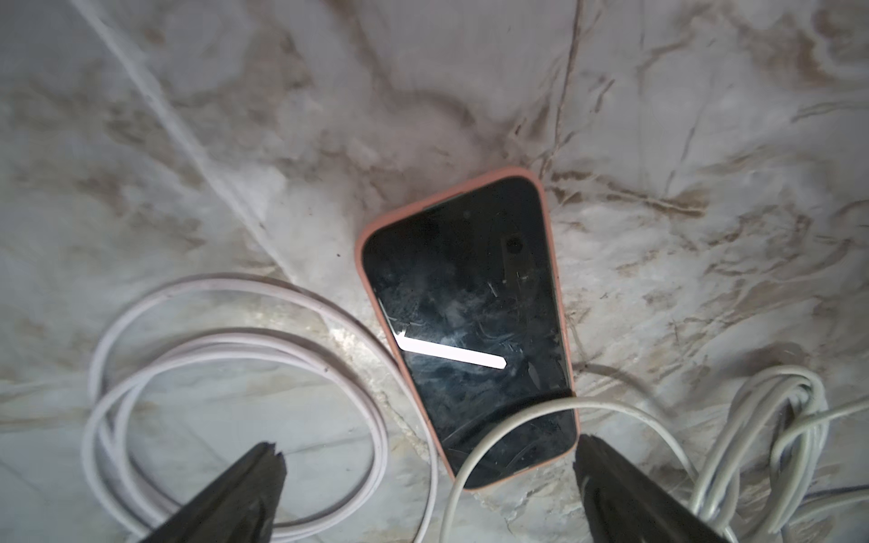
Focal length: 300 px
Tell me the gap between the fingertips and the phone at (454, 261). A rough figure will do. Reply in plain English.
The phone is located 6 centimetres from the end effector's fingertips.
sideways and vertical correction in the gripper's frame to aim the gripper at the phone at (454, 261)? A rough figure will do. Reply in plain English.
To center the phone at (454, 261) on the tool axis, the gripper moves 1 centimetre right and 4 centimetres up.
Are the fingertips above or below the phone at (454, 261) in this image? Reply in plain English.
The fingertips appear below the phone at (454, 261) in the image.
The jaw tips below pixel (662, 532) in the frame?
No.
